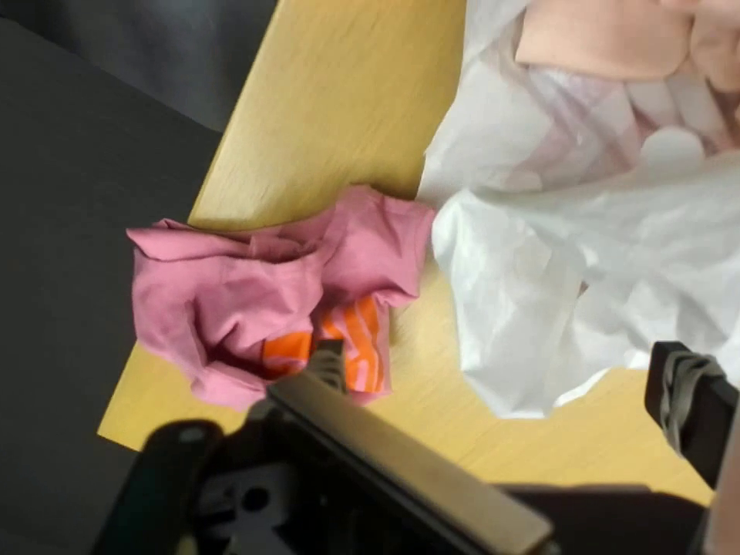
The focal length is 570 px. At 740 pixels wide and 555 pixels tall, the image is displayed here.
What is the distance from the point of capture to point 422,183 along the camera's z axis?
360 mm

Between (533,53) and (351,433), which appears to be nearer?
(351,433)

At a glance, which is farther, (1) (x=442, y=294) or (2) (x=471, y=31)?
(1) (x=442, y=294)

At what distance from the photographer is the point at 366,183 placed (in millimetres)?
390

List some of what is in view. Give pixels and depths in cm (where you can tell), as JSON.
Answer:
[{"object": "peach shirt", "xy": [606, 37], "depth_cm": 30.9}, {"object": "pink shirt", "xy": [235, 293], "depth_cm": 40.5}, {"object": "bag", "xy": [667, 247]}]

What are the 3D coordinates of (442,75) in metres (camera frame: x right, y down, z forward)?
(0.044, -0.123, 0.343)

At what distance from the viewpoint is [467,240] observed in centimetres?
31.0

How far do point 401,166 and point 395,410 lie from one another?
23.9 cm

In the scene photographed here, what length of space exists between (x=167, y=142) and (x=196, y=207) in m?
1.034

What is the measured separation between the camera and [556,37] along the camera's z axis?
1.013 ft

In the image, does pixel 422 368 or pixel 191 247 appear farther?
pixel 422 368

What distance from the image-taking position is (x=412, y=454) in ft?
0.303

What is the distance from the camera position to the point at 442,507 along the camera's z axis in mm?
79

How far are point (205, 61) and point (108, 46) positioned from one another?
0.285ft

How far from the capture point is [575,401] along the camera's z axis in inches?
18.63

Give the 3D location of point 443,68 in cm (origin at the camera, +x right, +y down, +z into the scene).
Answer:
(4.5, -12.6, 34.0)

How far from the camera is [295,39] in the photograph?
343mm

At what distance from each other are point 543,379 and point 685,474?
11.15 inches
